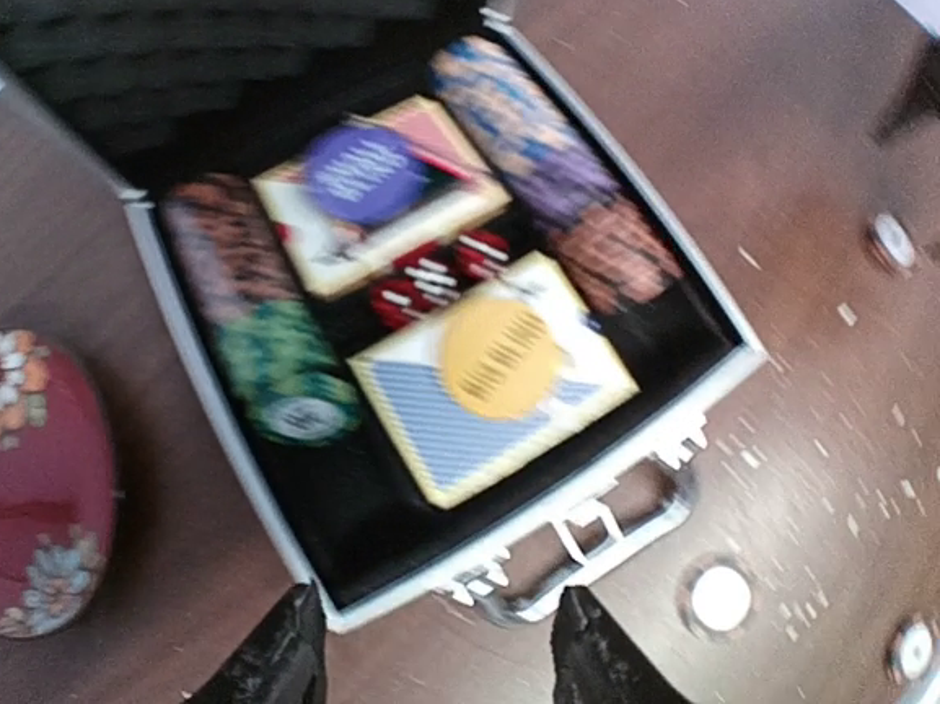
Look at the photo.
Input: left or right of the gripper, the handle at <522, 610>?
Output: right
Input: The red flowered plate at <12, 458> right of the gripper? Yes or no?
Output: No.
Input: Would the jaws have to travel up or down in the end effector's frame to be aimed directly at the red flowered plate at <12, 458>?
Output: down
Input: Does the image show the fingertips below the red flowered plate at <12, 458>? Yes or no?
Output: Yes.
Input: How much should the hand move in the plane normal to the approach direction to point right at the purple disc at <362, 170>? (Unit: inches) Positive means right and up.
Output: [-1.3, 2.2]
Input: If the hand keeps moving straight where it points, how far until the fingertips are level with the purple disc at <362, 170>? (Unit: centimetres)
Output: 16.4
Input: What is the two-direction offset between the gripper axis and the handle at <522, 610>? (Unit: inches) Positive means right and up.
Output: [1.3, -3.8]
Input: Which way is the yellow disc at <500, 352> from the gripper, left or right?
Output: right
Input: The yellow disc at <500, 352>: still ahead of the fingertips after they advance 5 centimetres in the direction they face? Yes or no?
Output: Yes.
